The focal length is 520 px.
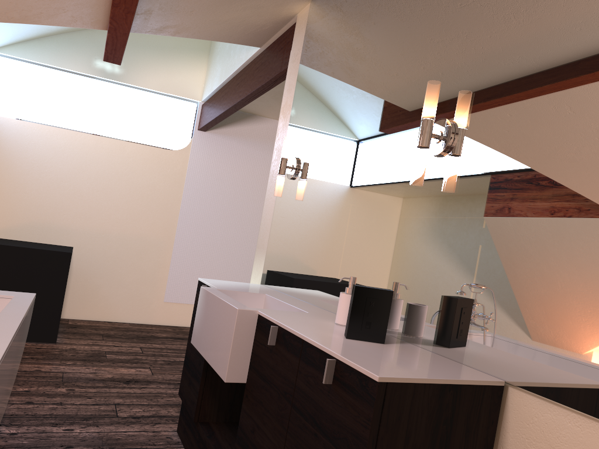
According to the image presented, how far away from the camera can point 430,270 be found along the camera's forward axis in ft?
5.25

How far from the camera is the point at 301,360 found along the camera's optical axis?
4.92 ft

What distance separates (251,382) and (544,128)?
123 cm

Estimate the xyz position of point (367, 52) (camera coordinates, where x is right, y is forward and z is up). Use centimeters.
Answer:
(30, 225, 84)

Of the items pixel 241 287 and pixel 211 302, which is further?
pixel 241 287

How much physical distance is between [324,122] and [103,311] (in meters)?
3.93

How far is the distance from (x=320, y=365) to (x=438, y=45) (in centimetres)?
116

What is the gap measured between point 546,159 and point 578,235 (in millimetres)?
221

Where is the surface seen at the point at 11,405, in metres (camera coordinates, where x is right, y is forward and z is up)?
(-1.60, 2.88, -0.89)

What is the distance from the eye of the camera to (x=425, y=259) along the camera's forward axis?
1.63 meters

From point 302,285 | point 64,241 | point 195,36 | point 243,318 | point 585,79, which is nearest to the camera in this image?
point 585,79

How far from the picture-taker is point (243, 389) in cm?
256

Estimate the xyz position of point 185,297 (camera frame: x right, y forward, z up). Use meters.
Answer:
(-1.28, 5.82, -0.59)

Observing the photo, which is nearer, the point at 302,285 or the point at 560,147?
the point at 560,147

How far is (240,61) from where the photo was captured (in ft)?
14.5

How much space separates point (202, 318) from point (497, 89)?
151 cm

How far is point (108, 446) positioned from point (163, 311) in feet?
10.7

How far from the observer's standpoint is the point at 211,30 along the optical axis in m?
3.19

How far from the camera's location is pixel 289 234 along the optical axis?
270 cm

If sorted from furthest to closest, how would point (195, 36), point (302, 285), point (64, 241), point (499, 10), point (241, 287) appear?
point (64, 241) > point (195, 36) > point (241, 287) > point (302, 285) > point (499, 10)

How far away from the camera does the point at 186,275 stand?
5.81 m

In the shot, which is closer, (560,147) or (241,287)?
(560,147)

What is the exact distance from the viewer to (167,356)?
4417 mm
